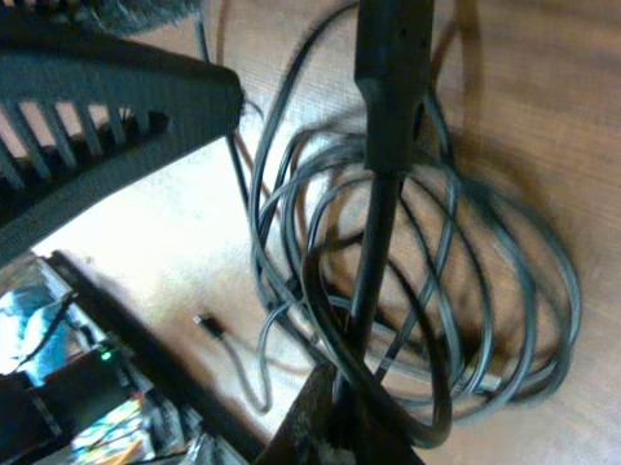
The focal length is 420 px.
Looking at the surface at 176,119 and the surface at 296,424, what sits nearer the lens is the surface at 296,424.
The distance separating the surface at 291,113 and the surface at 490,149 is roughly 8.7cm.
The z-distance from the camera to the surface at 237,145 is 21.4cm.
